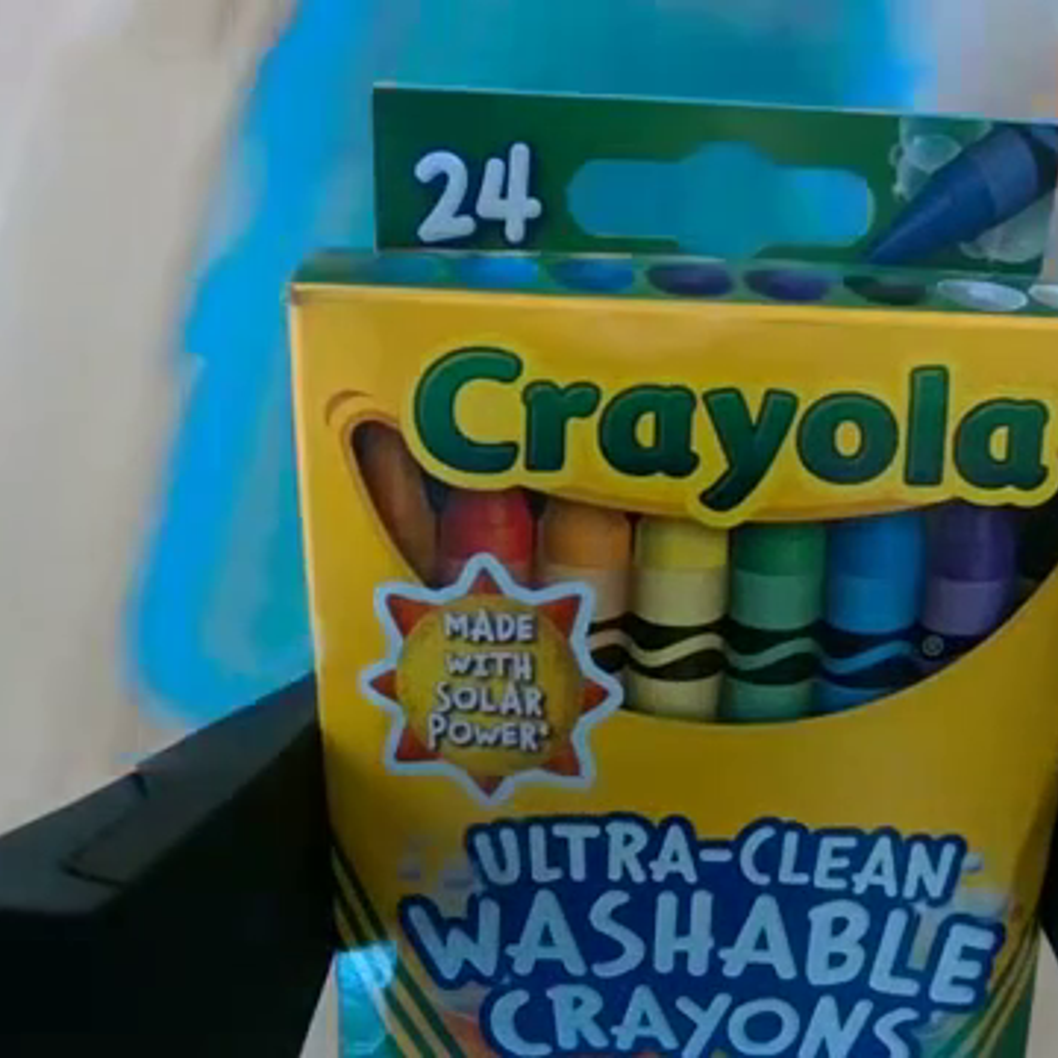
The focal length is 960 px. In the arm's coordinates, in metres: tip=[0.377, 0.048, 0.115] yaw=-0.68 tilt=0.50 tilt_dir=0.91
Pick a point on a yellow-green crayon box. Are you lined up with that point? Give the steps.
Yellow-green crayon box: at (712, 592)
Going straight down, the gripper lands at: (703, 704)
Gap right in the picture ≈ -0.003 m
Gap up in the picture ≈ 0.010 m
Picture right, in the arm's axes = (cos(yaw), sin(yaw)) = (cos(-0.68), sin(-0.68)) = (0.778, -0.629)
Picture up, in the arm's axes = (-sin(yaw), cos(yaw)) = (0.629, 0.778)
Move = gap right × picture right + gap up × picture up = -0.003 × (0.778, -0.629) + 0.010 × (0.629, 0.778) = (0.004, 0.010) m
New position = tip + move = (0.377, 0.048) + (0.004, 0.010) = (0.381, 0.058) m
Length of the move = √(0.004² + 0.010²) = 0.011 m
Lined up (within 0.02 m)? 0.011 < 0.02, so yes
